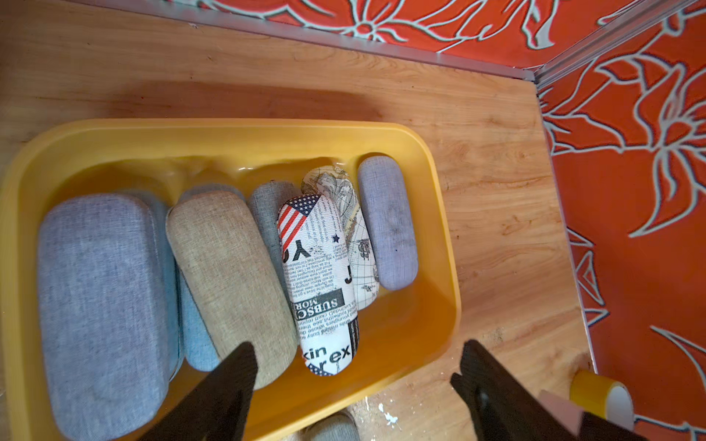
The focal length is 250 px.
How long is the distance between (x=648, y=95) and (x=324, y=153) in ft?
1.932

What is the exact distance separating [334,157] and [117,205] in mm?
205

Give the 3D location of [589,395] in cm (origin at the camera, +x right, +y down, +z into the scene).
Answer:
(40.0, 29.1, 42.3)

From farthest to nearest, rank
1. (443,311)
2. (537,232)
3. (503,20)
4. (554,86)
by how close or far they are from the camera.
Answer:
(554,86) → (537,232) → (503,20) → (443,311)

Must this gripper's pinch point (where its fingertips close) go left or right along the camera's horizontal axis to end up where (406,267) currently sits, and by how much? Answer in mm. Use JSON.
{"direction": "right", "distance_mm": 63}

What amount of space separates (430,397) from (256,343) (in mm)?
263

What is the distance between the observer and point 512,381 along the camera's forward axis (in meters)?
0.071

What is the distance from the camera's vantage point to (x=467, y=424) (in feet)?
1.159

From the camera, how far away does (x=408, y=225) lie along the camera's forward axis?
1.026 feet

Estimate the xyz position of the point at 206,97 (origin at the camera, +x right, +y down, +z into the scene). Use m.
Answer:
(-0.166, -0.121, 0.273)

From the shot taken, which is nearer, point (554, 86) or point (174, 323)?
point (174, 323)

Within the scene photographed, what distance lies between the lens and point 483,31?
416 millimetres

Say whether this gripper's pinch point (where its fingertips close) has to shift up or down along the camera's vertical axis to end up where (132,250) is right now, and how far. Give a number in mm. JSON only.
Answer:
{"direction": "up", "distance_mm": 26}

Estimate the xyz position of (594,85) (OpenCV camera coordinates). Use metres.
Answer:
(0.484, -0.245, 0.499)

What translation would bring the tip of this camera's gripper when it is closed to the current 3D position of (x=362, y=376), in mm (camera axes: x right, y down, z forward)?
(6, 100, 149)

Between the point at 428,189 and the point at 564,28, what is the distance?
0.431 metres

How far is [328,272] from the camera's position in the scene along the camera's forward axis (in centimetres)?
23.1

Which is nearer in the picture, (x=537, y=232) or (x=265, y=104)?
(x=265, y=104)

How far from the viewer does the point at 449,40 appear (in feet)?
1.374

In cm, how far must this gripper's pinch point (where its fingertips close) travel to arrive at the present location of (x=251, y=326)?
14.0

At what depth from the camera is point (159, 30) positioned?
264mm

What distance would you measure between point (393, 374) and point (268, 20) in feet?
1.380

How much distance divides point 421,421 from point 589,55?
0.693m

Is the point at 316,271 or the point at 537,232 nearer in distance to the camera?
the point at 316,271

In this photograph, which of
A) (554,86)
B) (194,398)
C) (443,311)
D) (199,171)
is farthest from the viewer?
(554,86)

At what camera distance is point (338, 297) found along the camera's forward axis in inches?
9.13

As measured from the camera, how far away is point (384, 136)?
288 millimetres
